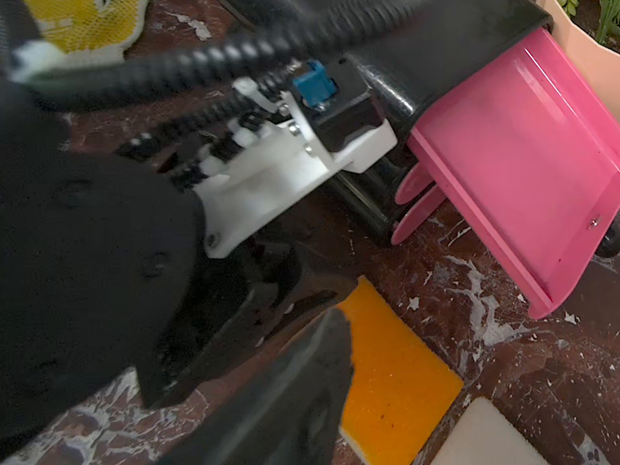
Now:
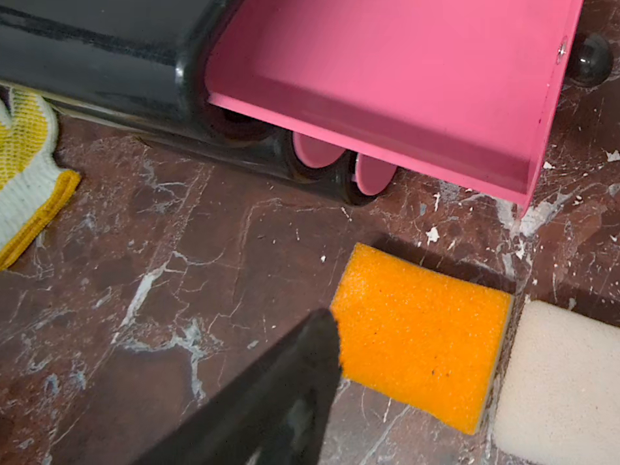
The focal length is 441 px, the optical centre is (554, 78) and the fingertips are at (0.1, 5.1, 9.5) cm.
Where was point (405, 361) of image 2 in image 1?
[363, 395]
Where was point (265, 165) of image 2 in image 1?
[371, 180]
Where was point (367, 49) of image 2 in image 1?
[488, 150]
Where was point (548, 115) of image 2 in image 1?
[575, 262]
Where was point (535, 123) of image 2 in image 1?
[556, 260]
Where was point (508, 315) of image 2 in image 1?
[451, 403]
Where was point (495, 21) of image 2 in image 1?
[562, 179]
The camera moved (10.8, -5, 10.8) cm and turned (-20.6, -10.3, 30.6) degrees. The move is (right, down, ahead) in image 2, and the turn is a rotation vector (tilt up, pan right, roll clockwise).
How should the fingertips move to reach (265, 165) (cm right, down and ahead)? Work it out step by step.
In image 1: (371, 180)
Lens distortion: small
Corrected for the turn = (371, 180) rotated by (20.6, 10.3, -30.6) degrees = (491, 77)
Disparity in x = 491 - 265 = 226 px
Pixels from centre = 491 - 554 = -63 px
Depth = (focal length * move right - pixels from centre * move ahead) / disparity = (441 * 10.8 - (-63) * 10.8) / 226 = (4762.8 - (-680.4)) / 226 = 5443.2 / 226 = 24.1 cm
Right of the camera ≈ -15.8 cm
Down from the camera ≈ 4.5 cm
Offset = (right, down, depth) - fingertips = (-15.8, 4.5, 24.1) - (0.1, 5.1, 9.5) = (-15.9, -0.6, 14.6) cm
Between the fingers? no
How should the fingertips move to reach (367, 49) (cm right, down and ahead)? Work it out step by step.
In image 1: (488, 150)
Lens distortion: small
Corrected for the turn = (488, 150) rotated by (20.6, 10.3, -30.6) degrees = (569, -1)
Disparity in x = 569 - 367 = 202 px
Pixels from centre = 569 - 554 = 15 px
Depth = (focal length * move right - pixels from centre * move ahead) / disparity = (441 * 10.8 - 15 * 10.8) / 202 = (4762.8 - 162) / 202 = 4600.8 / 202 = 22.8 cm
Right of the camera = (x - centre x) * depth / focal length = (367 - 554) * 22.8 / 441 = -9.7 cm
Down from the camera = (y - centre y) * depth / focal length = (49 - 78) * 22.8 / 441 = -1.5 cm
Offset = (right, down, depth) - fingertips = (-9.7, -1.5, 22.8) - (0.1, 5.1, 9.5) = (-9.8, -6.6, 13.3) cm
Between the fingers? no
